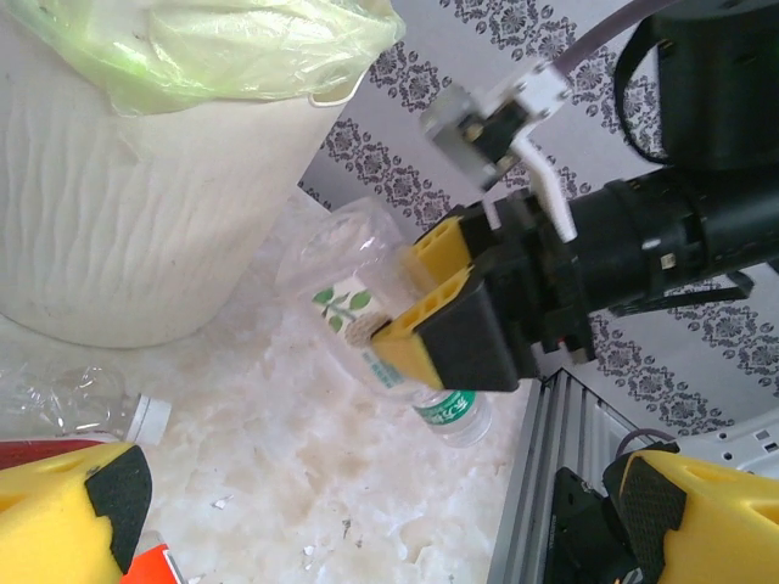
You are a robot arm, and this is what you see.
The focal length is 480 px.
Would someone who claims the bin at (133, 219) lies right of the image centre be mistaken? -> yes
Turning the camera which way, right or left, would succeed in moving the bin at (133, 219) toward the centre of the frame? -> left
